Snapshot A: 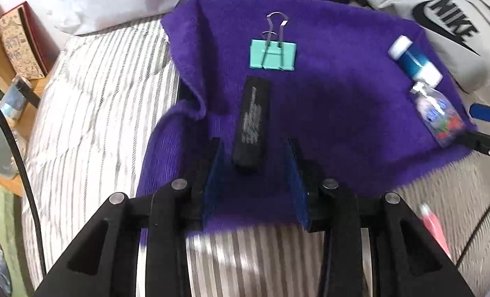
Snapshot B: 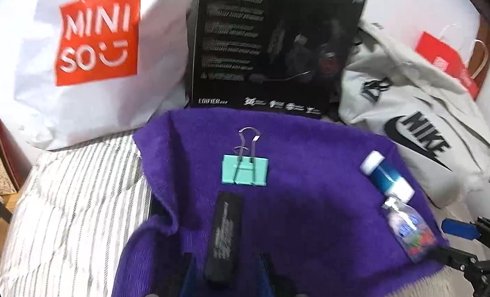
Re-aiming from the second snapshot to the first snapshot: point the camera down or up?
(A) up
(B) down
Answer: B
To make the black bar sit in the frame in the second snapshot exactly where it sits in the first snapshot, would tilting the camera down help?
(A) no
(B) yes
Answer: B
